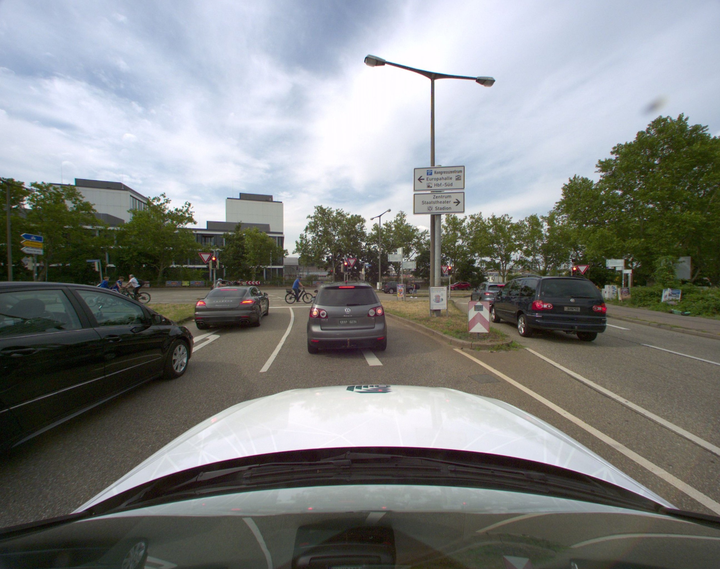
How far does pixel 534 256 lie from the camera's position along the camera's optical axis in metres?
59.2

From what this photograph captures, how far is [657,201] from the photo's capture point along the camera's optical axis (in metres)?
30.2

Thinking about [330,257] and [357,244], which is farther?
[330,257]

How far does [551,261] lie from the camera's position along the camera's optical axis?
6042 cm

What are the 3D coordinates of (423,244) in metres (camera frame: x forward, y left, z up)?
(50.62, -11.01, 7.19)

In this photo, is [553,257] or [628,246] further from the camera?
[553,257]

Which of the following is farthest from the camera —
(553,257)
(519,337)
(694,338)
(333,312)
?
(553,257)

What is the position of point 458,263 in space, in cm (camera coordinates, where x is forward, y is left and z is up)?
(5224, -1815, 366)

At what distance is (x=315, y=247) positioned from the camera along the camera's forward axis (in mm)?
43008

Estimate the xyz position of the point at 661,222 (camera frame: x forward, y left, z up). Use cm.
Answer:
(3008, -3313, 661)

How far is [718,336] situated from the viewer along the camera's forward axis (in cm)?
829

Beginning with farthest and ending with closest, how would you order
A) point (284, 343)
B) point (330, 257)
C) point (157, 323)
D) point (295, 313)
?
point (330, 257) → point (295, 313) → point (284, 343) → point (157, 323)

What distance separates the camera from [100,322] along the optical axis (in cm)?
305

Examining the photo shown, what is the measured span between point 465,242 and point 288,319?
1836 inches

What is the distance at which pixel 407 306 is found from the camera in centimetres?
1520

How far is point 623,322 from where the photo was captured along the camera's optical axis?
37.3 ft

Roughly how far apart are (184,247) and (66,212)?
12043 millimetres

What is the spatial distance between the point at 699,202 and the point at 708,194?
1.00 metres

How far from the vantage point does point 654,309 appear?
50.3 feet

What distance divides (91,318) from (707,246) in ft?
192

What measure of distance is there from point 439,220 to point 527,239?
54659mm

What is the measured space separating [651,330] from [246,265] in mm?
43215
